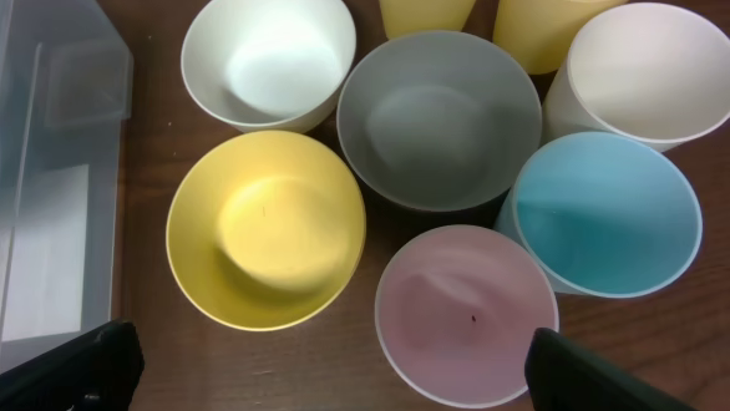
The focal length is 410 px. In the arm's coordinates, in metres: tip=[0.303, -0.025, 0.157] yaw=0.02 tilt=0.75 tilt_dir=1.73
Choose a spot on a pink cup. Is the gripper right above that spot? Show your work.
Pink cup: at (465, 299)
Where the gripper would land: (364, 346)
Error right in the picture ≈ 0.063 m
Error up in the picture ≈ 0.028 m
Picture right, in the arm's axes = (cos(yaw), sin(yaw)) = (cos(0.02), sin(0.02)) = (1.000, 0.020)
Picture up, in the arm's axes = (-sin(yaw), cos(yaw)) = (-0.020, 1.000)
Move = error right × picture right + error up × picture up = 0.063 × (1.000, 0.020) + 0.028 × (-0.020, 1.000) = (0.062, 0.029) m
Target = tip + move = (0.303, -0.025) + (0.062, 0.029) = (0.365, 0.004) m
Length of the move = √(0.062² + 0.029²) = 0.068 m
Lined up (within 0.02 m)? 0.068 ≥ 0.02, so no
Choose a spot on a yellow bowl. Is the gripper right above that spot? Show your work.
Yellow bowl: at (265, 229)
Where the gripper would land: (364, 346)
Error right in the picture ≈ -0.066 m
Error up in the picture ≈ 0.075 m
Picture right, in the arm's axes = (cos(yaw), sin(yaw)) = (cos(0.02), sin(0.02)) = (1.000, 0.020)
Picture up, in the arm's axes = (-sin(yaw), cos(yaw)) = (-0.020, 1.000)
Move = error right × picture right + error up × picture up = -0.066 × (1.000, 0.020) + 0.075 × (-0.020, 1.000) = (-0.068, 0.074) m
Target = tip + move = (0.303, -0.025) + (-0.068, 0.074) = (0.235, 0.049) m
Length of the move = √((-0.068)² + 0.074²) = 0.100 m
Lined up (within 0.02 m)? 0.100 ≥ 0.02, so no
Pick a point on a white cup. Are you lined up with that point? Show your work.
White cup: at (269, 47)
Where the gripper would land: (364, 346)
Error right in the picture ≈ -0.069 m
Error up in the picture ≈ 0.221 m
Picture right, in the arm's axes = (cos(yaw), sin(yaw)) = (cos(0.02), sin(0.02)) = (1.000, 0.020)
Picture up, in the arm's axes = (-sin(yaw), cos(yaw)) = (-0.020, 1.000)
Move = error right × picture right + error up × picture up = -0.069 × (1.000, 0.020) + 0.221 × (-0.020, 1.000) = (-0.073, 0.220) m
Target = tip + move = (0.303, -0.025) + (-0.073, 0.220) = (0.230, 0.195) m
Length of the move = √((-0.073)² + 0.220²) = 0.232 m
Lined up (within 0.02 m)? 0.232 ≥ 0.02, so no
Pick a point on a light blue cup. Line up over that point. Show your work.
Light blue cup: at (601, 216)
Where the gripper would land: (364, 346)
Error right in the picture ≈ 0.139 m
Error up in the picture ≈ 0.072 m
Picture right, in the arm's axes = (cos(yaw), sin(yaw)) = (cos(0.02), sin(0.02)) = (1.000, 0.020)
Picture up, in the arm's axes = (-sin(yaw), cos(yaw)) = (-0.020, 1.000)
Move = error right × picture right + error up × picture up = 0.139 × (1.000, 0.020) + 0.072 × (-0.020, 1.000) = (0.138, 0.075) m
Target = tip + move = (0.303, -0.025) + (0.138, 0.075) = (0.441, 0.050) m
Length of the move = √(0.138² + 0.075²) = 0.157 m
Lined up before the move (within 0.02 m)? 0.157 ≥ 0.02, so no
